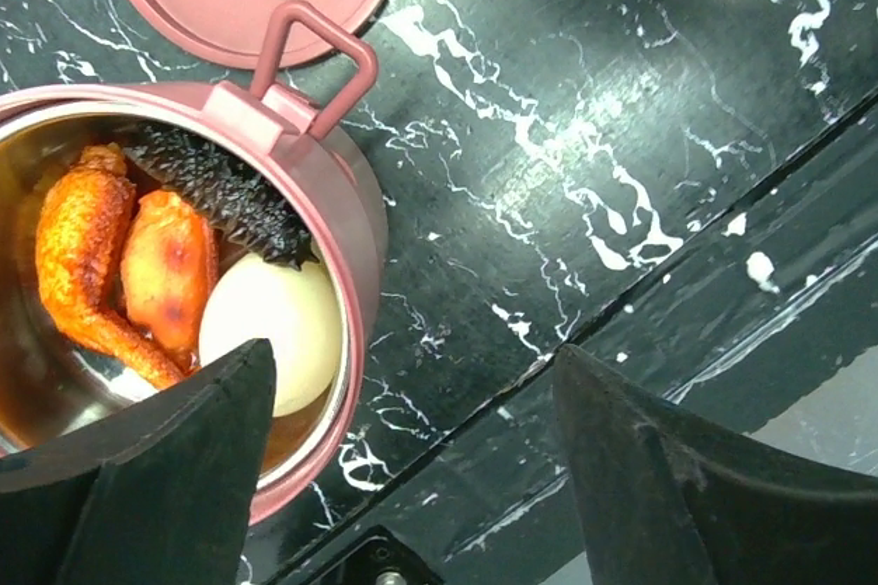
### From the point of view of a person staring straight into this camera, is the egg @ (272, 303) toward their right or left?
Right.

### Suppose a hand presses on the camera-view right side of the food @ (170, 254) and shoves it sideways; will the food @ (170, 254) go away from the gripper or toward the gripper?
Away from the gripper.

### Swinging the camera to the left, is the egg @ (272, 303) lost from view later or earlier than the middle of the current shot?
Later.

